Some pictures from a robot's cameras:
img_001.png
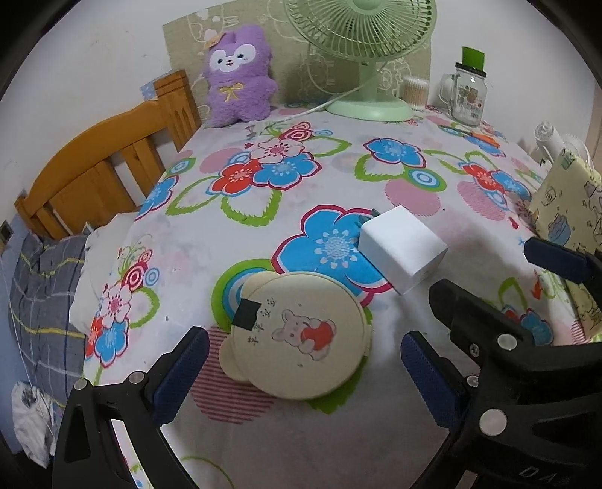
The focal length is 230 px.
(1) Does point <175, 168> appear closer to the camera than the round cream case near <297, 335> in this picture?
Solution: No.
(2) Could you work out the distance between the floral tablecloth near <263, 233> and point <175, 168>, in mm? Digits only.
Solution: 216
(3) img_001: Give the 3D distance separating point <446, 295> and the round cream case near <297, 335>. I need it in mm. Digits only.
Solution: 74
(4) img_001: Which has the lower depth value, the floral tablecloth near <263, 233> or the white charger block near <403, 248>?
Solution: white charger block
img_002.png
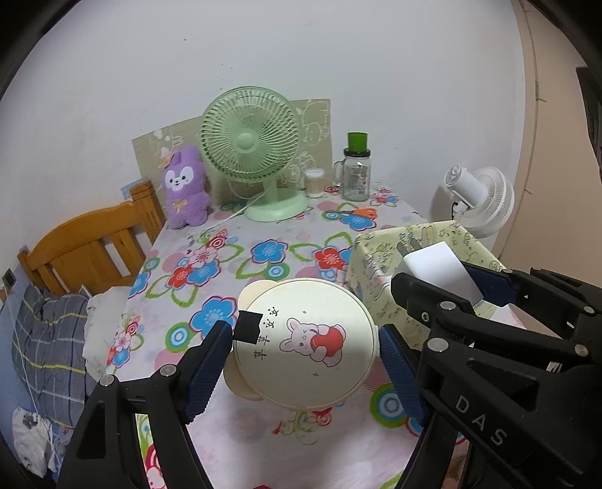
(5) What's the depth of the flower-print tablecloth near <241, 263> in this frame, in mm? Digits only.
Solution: 436
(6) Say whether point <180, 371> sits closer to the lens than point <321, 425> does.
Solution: Yes.
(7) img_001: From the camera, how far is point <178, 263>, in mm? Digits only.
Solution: 164
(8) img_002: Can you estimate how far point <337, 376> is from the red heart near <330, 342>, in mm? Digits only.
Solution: 18
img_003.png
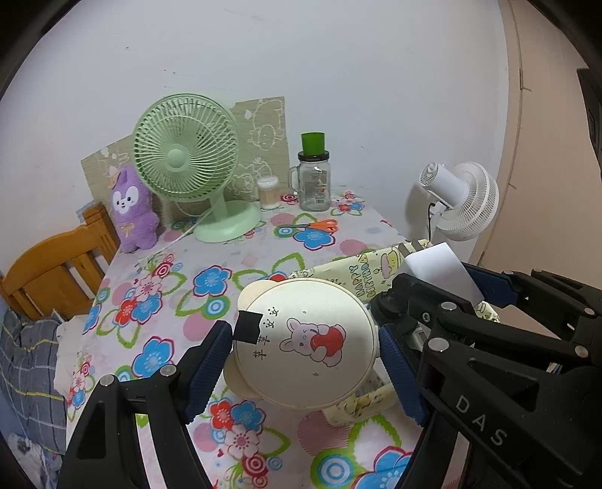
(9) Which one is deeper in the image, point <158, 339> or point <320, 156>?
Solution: point <320, 156>
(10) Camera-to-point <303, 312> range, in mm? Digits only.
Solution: 118
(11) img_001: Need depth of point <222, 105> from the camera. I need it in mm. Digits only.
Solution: 327
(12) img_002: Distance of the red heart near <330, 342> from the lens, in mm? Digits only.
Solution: 109
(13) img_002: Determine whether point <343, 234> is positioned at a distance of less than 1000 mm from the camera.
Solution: Yes.
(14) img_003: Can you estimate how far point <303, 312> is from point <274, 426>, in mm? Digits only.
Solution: 180
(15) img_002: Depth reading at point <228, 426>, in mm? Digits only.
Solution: 208
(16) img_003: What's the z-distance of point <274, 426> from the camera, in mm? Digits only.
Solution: 207
